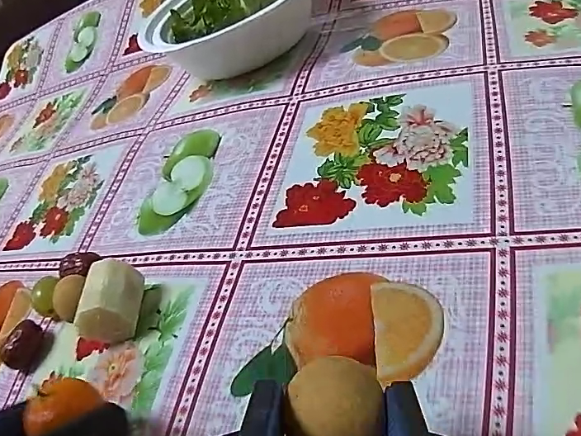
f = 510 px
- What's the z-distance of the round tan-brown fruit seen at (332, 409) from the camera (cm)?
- 11 cm
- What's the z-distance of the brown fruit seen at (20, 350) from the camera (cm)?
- 24 cm
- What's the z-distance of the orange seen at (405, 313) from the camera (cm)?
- 19 cm
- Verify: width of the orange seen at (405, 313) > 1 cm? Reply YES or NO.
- YES
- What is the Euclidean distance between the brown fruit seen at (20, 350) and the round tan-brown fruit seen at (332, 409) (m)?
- 0.22 m
